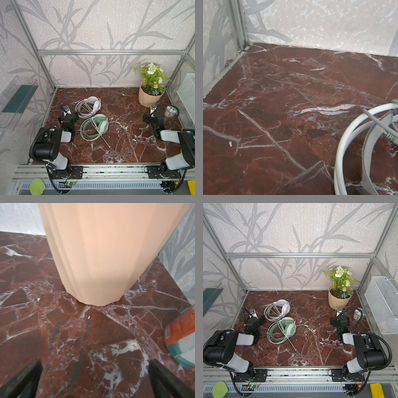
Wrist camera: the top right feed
Measured from the camera, point <281, 122> is 24.8 cm away.
Of point <378, 70> and point <307, 169>, the one in front from the camera's view is point <307, 169>.
Depth comparison of point <326, 12> and point <225, 95>: the farther is point <326, 12>.
The vector from point <281, 122> to point <225, 95> has a length of 12.1 cm.
The range from the camera to point <207, 139> is 21.7 cm.
Relative to the camera, point <396, 48> sits at a depth of 42.5 cm.
A string stretched from point <326, 12> to point <307, 169> would measure 34.2 cm.
